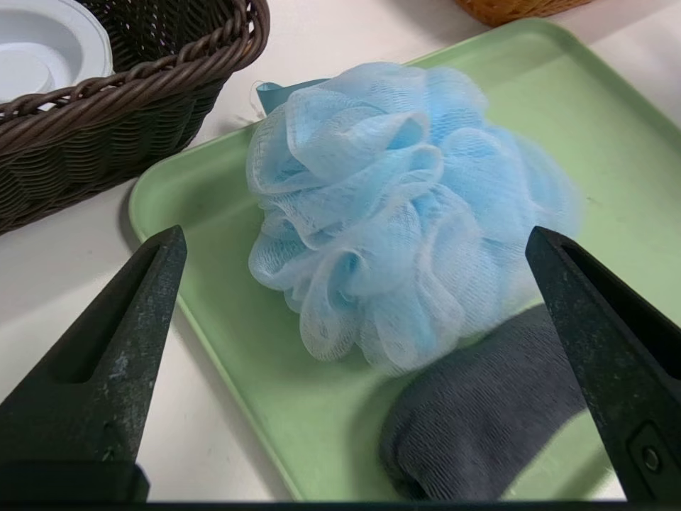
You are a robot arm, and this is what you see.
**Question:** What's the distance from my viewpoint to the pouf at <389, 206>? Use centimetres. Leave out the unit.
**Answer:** 16.1

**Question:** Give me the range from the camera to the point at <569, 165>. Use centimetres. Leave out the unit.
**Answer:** 33.0

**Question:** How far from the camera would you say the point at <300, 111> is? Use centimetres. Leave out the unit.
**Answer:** 17.2

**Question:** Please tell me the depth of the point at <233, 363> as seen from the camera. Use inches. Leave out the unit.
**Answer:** 8.7

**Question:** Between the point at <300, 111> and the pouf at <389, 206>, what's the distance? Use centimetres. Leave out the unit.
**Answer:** 5.0

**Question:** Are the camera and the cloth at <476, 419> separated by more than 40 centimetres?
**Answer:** no

